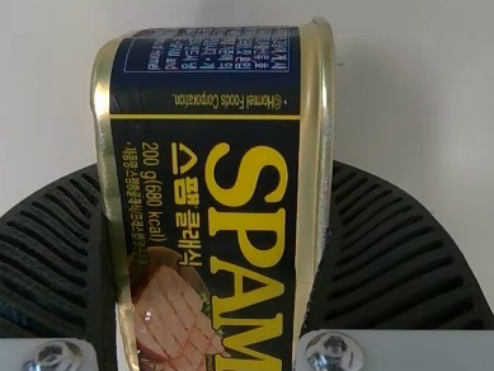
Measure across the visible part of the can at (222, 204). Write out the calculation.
Actual size ~ 4.5 cm
Endpoints: (103, 204), (328, 204)
Size in pixels = 328 - 103 = 225 px
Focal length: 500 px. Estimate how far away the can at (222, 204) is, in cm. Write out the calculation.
Depth = focal length * actual size / size in pixels = 500 * 4.5 / 225 = 10.0 cm
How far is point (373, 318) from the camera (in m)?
0.077
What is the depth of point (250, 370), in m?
0.112
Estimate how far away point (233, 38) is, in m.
0.098
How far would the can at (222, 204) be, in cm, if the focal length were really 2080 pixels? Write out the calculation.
Depth = focal length * actual size / size in pixels = 2080 * 4.5 / 225 = 41.6 cm
